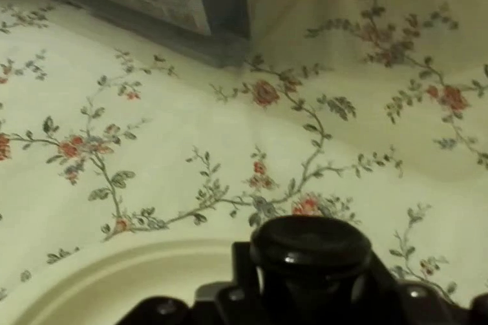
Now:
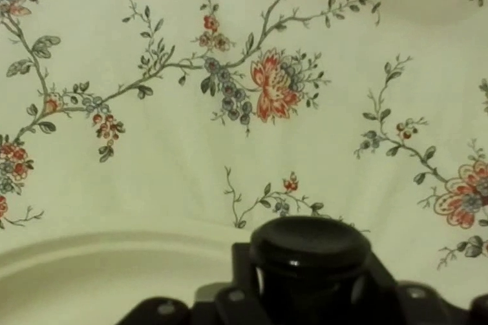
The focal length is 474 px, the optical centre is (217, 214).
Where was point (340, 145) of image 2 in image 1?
hidden
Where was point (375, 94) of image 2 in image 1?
[401, 234]
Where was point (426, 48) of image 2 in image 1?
[443, 198]
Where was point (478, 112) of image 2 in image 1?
out of view
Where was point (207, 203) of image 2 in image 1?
hidden
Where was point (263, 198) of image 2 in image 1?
hidden
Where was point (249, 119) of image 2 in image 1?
hidden
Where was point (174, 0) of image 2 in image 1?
[230, 149]
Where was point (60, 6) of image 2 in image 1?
[138, 148]
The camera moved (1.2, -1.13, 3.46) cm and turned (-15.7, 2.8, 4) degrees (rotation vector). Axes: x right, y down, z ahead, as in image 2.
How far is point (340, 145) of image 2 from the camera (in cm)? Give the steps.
Match in image 1: hidden, so can't triangulate
Depth ≈ 24.9 cm
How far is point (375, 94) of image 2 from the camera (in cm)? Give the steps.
Match in image 1: (401, 234)
Lens distortion: small
With the camera's turn undone = (401, 234) rotated by (15.7, -2.8, -4) degrees = (376, 91)
Shift in y = 91 - 94 = -3 px, too small to triangulate
Depth ≈ 25.4 cm
